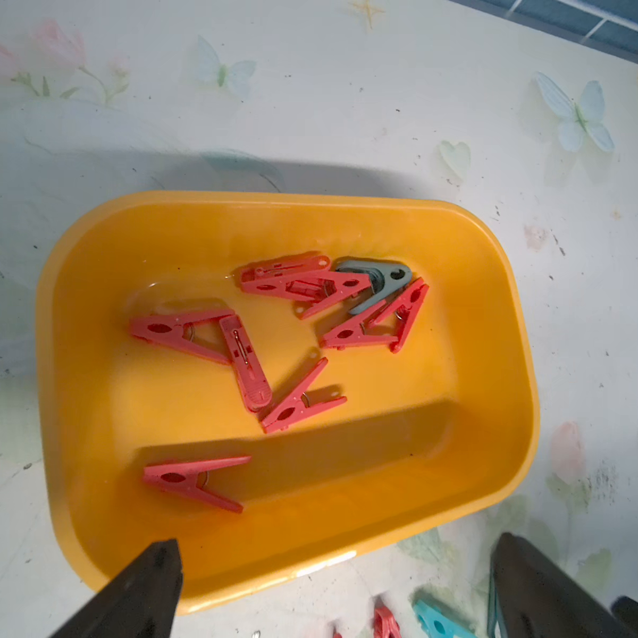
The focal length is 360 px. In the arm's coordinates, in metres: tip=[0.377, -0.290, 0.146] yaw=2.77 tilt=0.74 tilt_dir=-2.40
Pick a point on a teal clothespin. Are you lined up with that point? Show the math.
Teal clothespin: pixel (388, 273)
Spot straight below the gripper: (255, 468)
Offset right in the picture ≈ 0.083 m
Offset up in the picture ≈ 0.119 m
Picture right, in the arm's axes = (cos(yaw), sin(yaw)) = (cos(2.77), sin(2.77)) = (-0.932, 0.363)
Picture up, in the arm's axes = (-sin(yaw), cos(yaw)) = (-0.363, -0.932)
Move = offset right × picture right + offset up × picture up = 0.083 × (-0.932, 0.363) + 0.119 × (-0.363, -0.932) = (-0.121, -0.081) m
Target = tip + move = (0.377, -0.290) + (-0.121, -0.081) = (0.256, -0.371) m
Distance to move = √((-0.121)² + (-0.081)²) = 0.146 m
Lined up (within 0.02 m)? 0.146 ≥ 0.02, so no
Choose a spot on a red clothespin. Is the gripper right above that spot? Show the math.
Red clothespin: pixel (175, 477)
Spot straight below the gripper: (255, 468)
Offset right in the picture ≈ -0.044 m
Offset up in the picture ≈ -0.001 m
Picture right, in the arm's axes = (cos(yaw), sin(yaw)) = (cos(2.77), sin(2.77)) = (-0.932, 0.363)
Picture up, in the arm's axes = (-sin(yaw), cos(yaw)) = (-0.363, -0.932)
Move = offset right × picture right + offset up × picture up = -0.044 × (-0.932, 0.363) + (-0.001) × (-0.363, -0.932) = (0.041, -0.015) m
Target = tip + move = (0.377, -0.290) + (0.041, -0.015) = (0.418, -0.305) m
Distance to move = √(0.041² + (-0.015)²) = 0.044 m
Lined up (within 0.02 m)? 0.044 ≥ 0.02, so no
